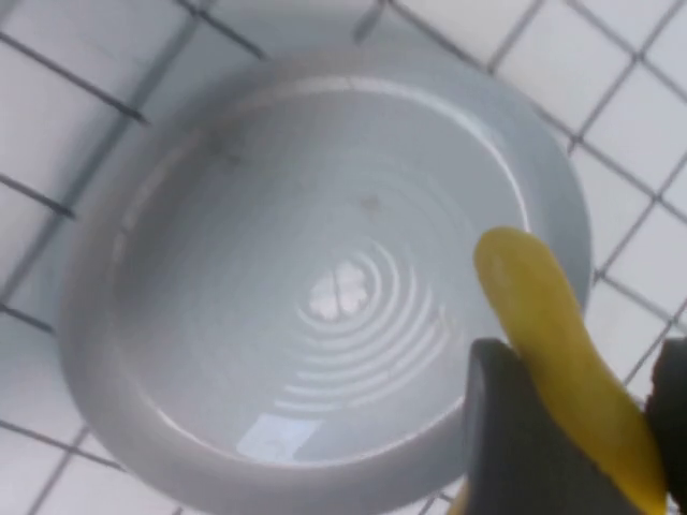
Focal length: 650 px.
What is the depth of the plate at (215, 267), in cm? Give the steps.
True size ≈ 18.2 cm
Opposite edges: (162, 492), (470, 68)
Size in the image = sqrt((470 - 162)^2 + (492 - 68)^2) = 524 px
Distance from the camera = focal length * true size / size in the image = 650 * 18.2 / 524 = 22.6 cm
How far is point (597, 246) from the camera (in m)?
0.266
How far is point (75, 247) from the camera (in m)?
0.204
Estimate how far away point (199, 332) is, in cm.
23.3
